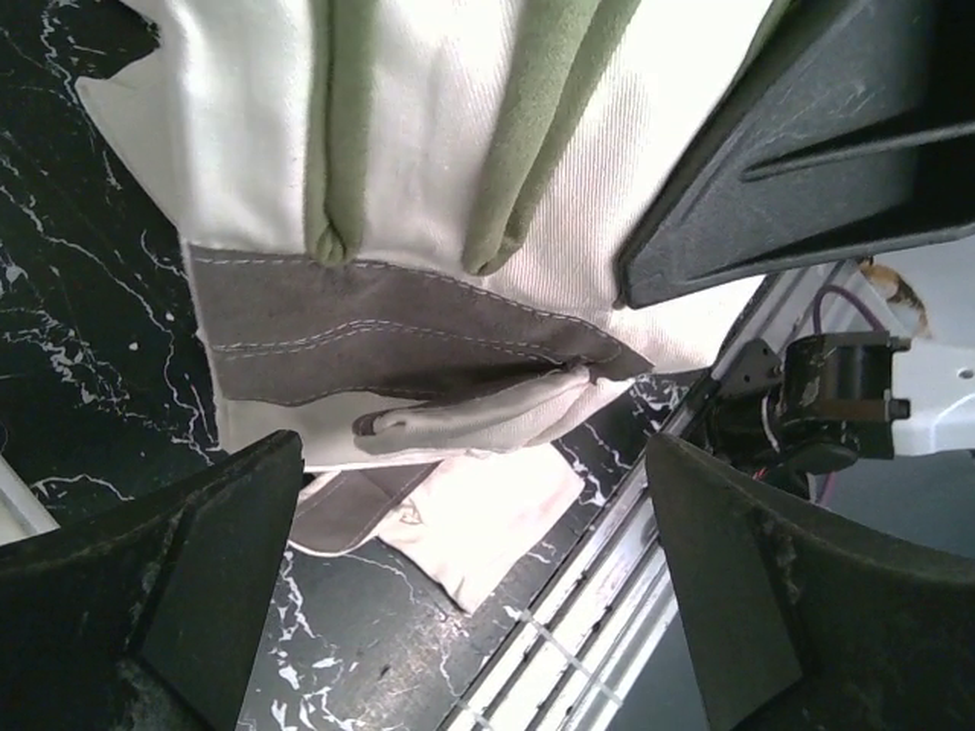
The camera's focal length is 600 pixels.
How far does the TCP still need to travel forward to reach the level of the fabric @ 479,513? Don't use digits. ten centimetres
